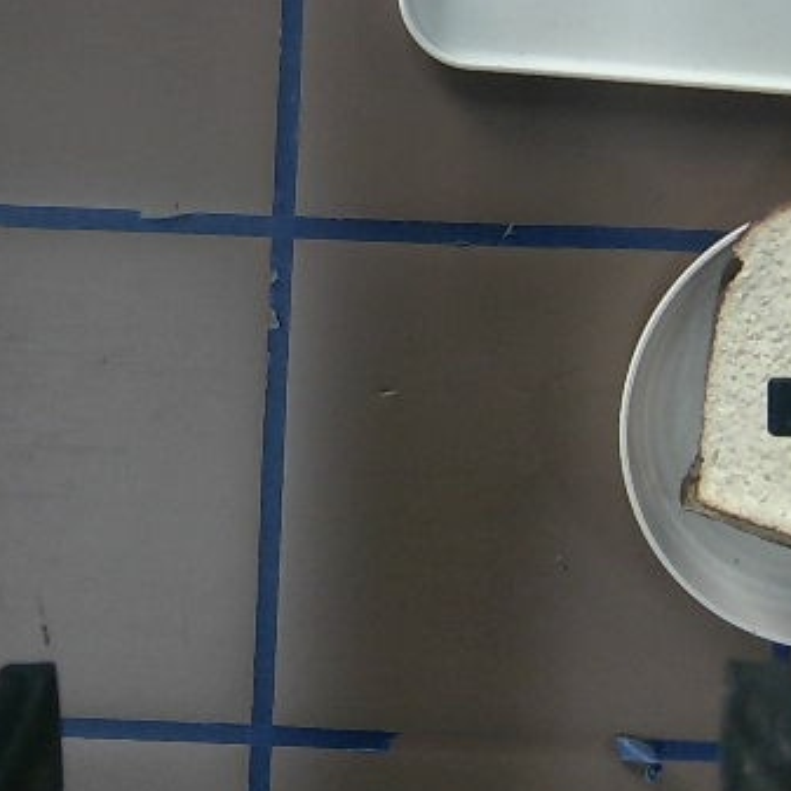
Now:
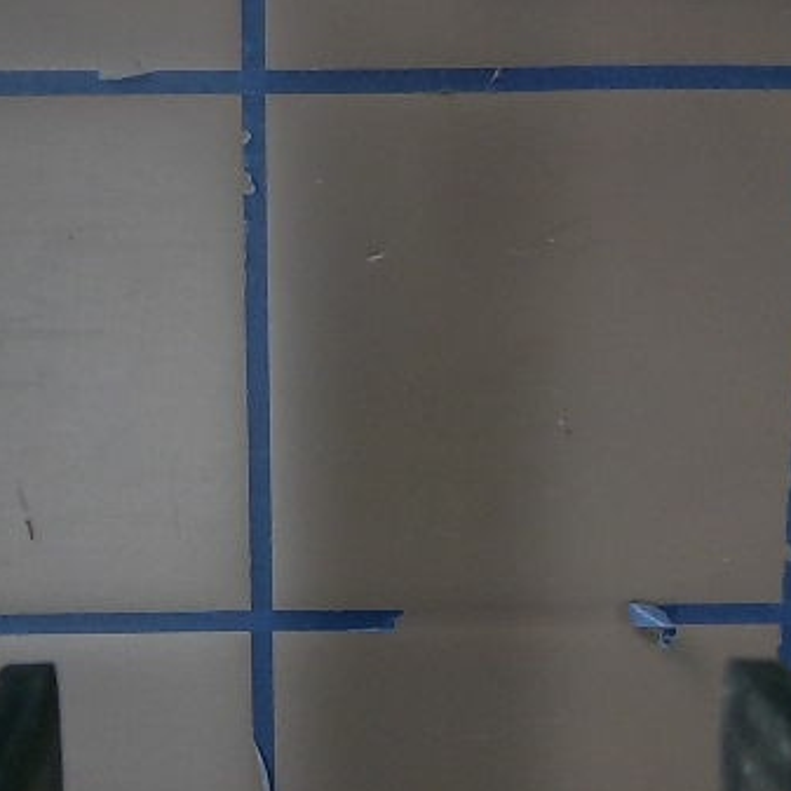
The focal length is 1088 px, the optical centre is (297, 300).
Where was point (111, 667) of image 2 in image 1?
[115, 774]
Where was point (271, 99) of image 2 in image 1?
[298, 243]
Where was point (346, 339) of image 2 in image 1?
[356, 469]
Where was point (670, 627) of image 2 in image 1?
[655, 763]
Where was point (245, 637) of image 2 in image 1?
[244, 750]
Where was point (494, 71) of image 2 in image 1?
[506, 228]
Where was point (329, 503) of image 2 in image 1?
[333, 626]
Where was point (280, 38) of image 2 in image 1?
[310, 188]
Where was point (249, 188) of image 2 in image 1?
[274, 324]
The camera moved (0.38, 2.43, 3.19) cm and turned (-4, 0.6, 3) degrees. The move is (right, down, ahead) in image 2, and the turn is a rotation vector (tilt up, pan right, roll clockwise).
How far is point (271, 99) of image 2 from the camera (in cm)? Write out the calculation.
Same point in image 1: (298, 243)
Lens distortion: small
Without the rotation = (298, 243) rotated by (4, -0.6, -3) degrees = (282, 167)
Disparity in y = 167 − 99 = 68 px
Pixels from centre = 167 − 300 = -133 px
Depth = (focal length × move down − pixels from centre × move ahead) / disparity = (1088 × 2.43 − (-133) × 3.19) / 68 = (2643.84 − (-424.27)) / 68 = 3068.11 / 68 = 45.1 cm
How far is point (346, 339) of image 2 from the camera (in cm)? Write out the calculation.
Same point in image 1: (356, 469)
Lens distortion: small
Without the rotation = (356, 469) rotated by (4, -0.6, -3) degrees = (351, 389)
Disparity in y = 389 − 339 = 50 px
Pixels from centre = 389 − 300 = 89 px
Depth = (focal length × move down − pixels from centre × move ahead) / disparity = (1088 × 2.43 − 89 × 3.19) / 50 = (2643.84 − 283.91) / 50 = 2359.93 / 50 = 47.2 cm
